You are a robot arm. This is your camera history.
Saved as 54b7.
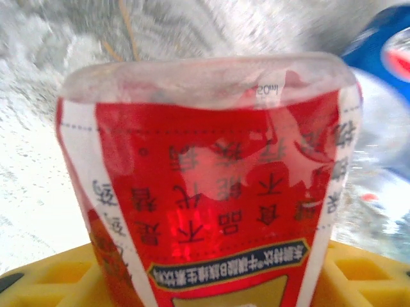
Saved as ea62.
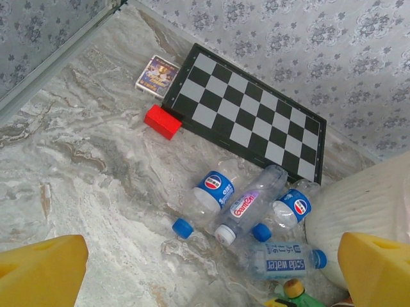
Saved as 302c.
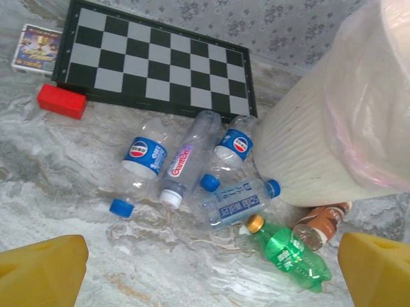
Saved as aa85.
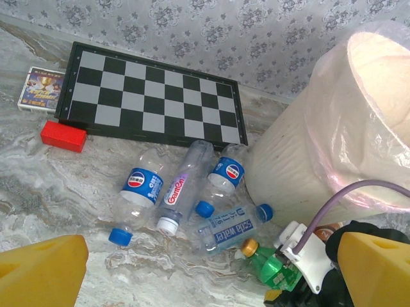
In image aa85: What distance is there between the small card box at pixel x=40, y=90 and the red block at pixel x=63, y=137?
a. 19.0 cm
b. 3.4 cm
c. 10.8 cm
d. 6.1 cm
c
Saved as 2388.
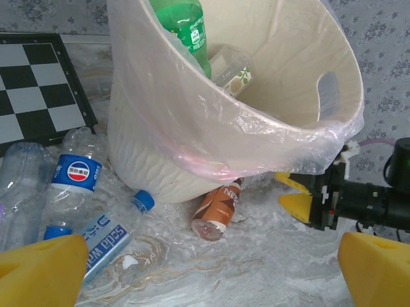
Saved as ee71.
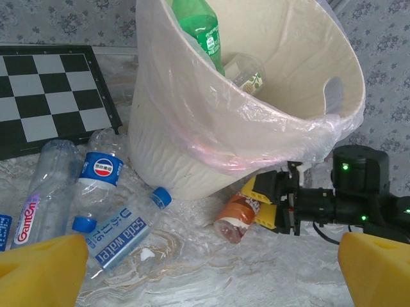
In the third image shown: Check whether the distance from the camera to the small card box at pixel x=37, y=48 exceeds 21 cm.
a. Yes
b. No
a
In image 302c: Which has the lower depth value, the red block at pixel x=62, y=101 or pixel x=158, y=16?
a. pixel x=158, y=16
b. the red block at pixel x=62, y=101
b
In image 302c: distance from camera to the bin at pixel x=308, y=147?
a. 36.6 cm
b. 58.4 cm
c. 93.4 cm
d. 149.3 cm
a
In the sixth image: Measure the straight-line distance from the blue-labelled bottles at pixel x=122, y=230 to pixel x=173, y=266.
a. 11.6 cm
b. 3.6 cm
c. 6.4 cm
a
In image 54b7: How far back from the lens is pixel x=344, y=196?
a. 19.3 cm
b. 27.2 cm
a
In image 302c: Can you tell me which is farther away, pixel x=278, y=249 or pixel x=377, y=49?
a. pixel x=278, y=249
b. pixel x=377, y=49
a
